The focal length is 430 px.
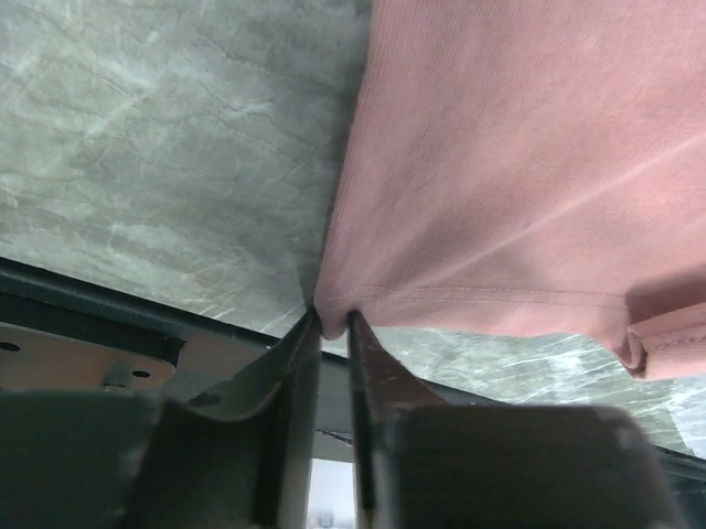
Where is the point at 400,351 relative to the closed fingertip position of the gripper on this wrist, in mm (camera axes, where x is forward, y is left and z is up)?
(25, -26, -16)

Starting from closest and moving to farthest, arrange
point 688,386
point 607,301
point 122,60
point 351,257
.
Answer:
point 122,60, point 351,257, point 607,301, point 688,386

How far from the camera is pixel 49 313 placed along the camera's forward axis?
0.134 m

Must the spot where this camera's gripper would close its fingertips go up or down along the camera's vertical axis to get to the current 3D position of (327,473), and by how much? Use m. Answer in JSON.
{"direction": "down", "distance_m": 0.135}

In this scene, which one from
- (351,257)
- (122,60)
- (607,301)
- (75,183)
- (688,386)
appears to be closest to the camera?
(122,60)

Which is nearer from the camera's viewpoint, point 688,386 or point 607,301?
point 607,301

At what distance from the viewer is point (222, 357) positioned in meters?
0.168

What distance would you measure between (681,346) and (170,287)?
15.4 centimetres

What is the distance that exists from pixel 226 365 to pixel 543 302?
121 mm

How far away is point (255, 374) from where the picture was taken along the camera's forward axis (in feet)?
0.291

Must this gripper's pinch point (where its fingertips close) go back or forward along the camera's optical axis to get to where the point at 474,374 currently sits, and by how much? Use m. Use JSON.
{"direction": "forward", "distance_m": 0.048}

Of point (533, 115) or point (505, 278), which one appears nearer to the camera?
point (533, 115)

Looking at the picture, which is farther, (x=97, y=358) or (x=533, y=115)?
(x=97, y=358)

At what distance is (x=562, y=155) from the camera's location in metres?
0.093

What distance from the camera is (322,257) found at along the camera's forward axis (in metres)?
0.123

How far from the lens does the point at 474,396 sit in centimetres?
22.0

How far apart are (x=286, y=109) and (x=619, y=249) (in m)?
0.100

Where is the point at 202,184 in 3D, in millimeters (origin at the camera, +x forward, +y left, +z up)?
(99, 34, 19)

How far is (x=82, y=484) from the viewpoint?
1.17 inches

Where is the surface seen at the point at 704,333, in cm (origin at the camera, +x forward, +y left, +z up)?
(12.4, -10.2, -1.9)

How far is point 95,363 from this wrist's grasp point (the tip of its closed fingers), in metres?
0.086

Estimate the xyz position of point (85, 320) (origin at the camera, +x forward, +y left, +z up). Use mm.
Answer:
(140, 87, -17)

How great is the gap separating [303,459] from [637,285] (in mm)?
115

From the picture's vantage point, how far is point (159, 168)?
94mm

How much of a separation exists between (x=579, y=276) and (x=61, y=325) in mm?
163

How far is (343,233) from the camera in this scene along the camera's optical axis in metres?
0.110

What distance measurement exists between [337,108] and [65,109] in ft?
0.171
